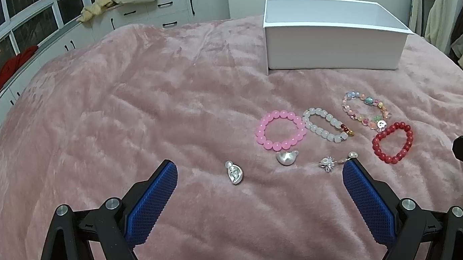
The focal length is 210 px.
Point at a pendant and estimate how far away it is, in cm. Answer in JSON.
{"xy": [234, 173], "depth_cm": 23.6}
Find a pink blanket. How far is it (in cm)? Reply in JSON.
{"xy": [122, 107], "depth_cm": 31.2}
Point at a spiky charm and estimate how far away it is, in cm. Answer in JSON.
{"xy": [327, 163], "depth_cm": 23.7}
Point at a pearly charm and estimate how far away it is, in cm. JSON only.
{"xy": [287, 158], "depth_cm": 24.8}
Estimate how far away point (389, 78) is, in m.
0.341
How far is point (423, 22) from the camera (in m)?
1.446
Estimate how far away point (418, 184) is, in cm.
18.5
